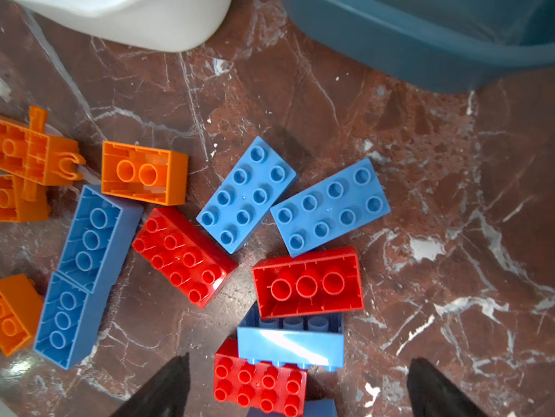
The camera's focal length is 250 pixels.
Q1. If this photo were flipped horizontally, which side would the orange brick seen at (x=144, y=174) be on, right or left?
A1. Right

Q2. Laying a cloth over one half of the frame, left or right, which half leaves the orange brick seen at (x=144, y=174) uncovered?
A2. Right

